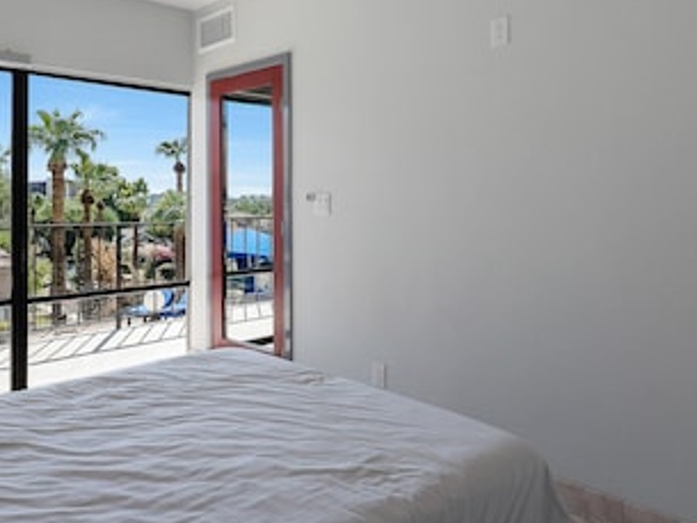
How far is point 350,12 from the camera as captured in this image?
3.11 meters

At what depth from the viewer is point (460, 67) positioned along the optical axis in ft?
8.86

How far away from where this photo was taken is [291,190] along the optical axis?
3539 mm

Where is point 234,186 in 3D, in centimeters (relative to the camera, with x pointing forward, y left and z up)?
(398, 81, 54)

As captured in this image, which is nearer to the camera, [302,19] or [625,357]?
[625,357]

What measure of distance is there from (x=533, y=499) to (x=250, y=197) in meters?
2.82

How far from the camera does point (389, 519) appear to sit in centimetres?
117

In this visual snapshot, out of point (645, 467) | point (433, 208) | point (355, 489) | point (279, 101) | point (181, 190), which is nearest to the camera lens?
point (355, 489)

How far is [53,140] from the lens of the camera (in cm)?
370

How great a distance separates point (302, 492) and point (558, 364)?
5.26 ft

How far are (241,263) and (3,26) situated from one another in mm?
2086

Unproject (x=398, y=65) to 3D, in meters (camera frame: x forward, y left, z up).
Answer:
(2.93, -0.24, 1.01)

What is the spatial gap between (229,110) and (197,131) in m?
0.38

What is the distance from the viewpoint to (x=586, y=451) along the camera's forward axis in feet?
8.27

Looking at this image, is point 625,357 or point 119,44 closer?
point 625,357

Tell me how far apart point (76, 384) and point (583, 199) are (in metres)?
1.98

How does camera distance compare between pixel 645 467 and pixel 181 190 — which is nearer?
pixel 645 467

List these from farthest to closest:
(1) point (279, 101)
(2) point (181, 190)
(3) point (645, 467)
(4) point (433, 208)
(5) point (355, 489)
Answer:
(2) point (181, 190), (1) point (279, 101), (4) point (433, 208), (3) point (645, 467), (5) point (355, 489)

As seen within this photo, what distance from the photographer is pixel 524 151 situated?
8.36 feet

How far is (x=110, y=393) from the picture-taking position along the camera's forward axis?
5.95ft

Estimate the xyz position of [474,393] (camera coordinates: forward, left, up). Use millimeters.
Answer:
(2815, -544, -578)

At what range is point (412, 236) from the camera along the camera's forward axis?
297cm

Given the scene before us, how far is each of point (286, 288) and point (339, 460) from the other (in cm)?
226
